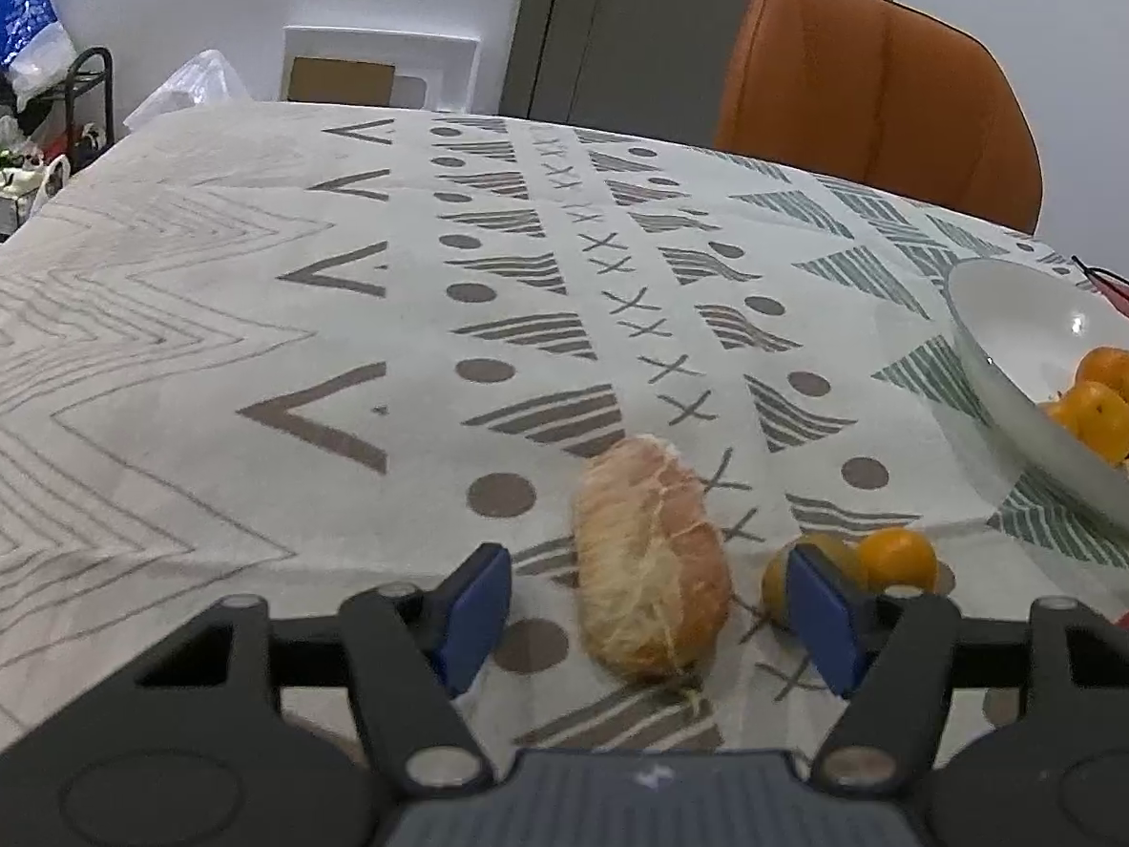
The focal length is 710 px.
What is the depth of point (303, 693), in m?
0.124
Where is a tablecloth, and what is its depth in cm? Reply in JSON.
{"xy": [184, 328], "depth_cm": 19.9}
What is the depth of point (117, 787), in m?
0.044
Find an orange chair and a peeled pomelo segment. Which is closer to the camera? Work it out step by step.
Orange chair: pixel (871, 89), depth ≈ 74.2 cm
Peeled pomelo segment: pixel (652, 557), depth ≈ 16.6 cm
Comparison: 16.6 < 74.2
Closer to the camera: peeled pomelo segment
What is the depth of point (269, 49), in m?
1.317
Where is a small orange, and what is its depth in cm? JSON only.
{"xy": [897, 559], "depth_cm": 17.8}
